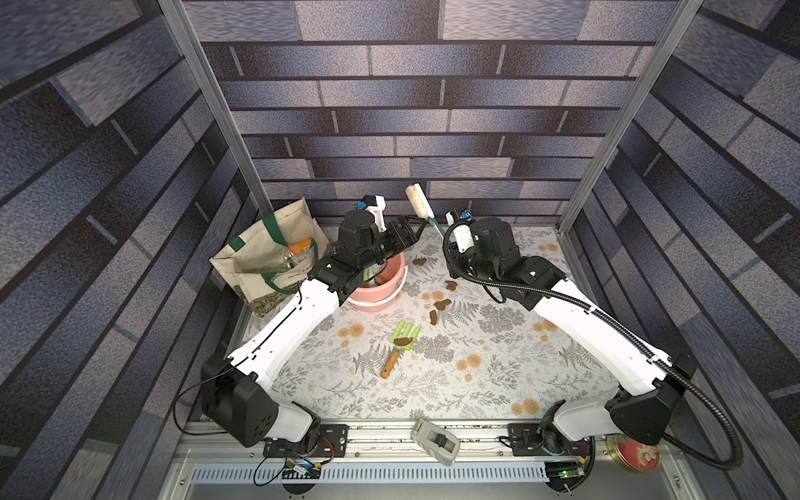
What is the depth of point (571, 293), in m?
0.480
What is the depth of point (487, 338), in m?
0.933
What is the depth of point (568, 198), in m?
1.171
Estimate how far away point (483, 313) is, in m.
0.988
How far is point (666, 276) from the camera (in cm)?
77.6
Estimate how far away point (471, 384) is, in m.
0.845
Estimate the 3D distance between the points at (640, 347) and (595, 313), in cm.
6.9
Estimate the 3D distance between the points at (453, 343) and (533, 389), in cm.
24.8
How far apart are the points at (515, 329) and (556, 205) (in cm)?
55.9
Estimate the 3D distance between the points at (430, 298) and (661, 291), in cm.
63.2
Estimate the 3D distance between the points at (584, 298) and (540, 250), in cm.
72.8
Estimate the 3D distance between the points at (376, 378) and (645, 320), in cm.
77.4
